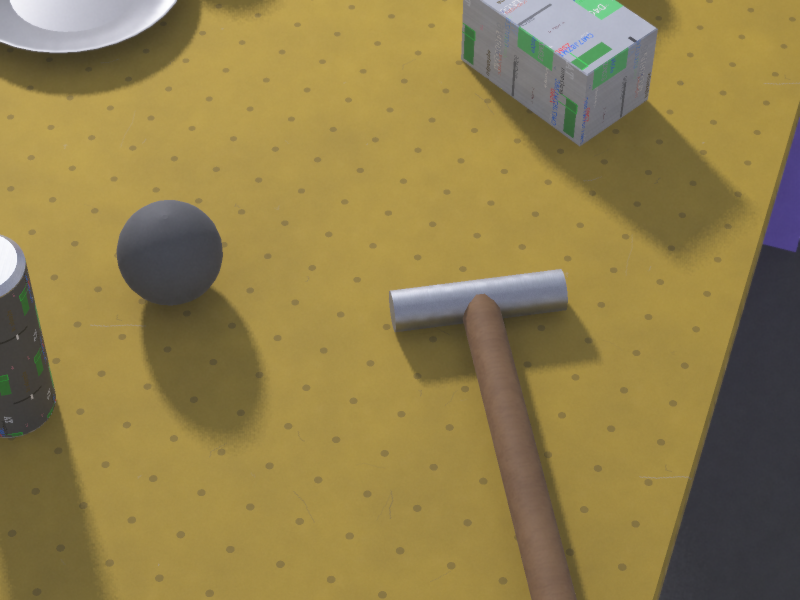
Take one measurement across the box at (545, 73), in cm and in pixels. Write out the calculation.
Physical size ≈ 12.3 cm
Endpoints: (479, 73), (651, 73)
Apparent size = 651 − 479 = 172 px
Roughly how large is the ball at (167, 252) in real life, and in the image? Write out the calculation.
Physical size ≈ 6.5 cm
Endpoints: (117, 252), (222, 252)
Apparent size = 222 − 117 = 105 px
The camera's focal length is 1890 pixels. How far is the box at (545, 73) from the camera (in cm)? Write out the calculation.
Distance from the camera = focal length × physical size / apparent size = 1890 × 12.3 / 172 = 135.2 cm
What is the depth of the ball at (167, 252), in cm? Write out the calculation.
Distance from the camera = focal length × physical size / apparent size = 1890 × 6.5 / 105 = 117.0 cm
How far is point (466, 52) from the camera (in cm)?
134.6
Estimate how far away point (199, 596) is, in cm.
107.1
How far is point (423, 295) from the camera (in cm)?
118.0
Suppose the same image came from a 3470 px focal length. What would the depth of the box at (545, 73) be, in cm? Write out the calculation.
Distance from the camera = focal length × physical size / apparent size = 3470 × 12.3 / 172 = 248.1 cm
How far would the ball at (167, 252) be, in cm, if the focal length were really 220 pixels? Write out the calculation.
Distance from the camera = focal length × physical size / apparent size = 220 × 6.5 / 105 = 13.6 cm
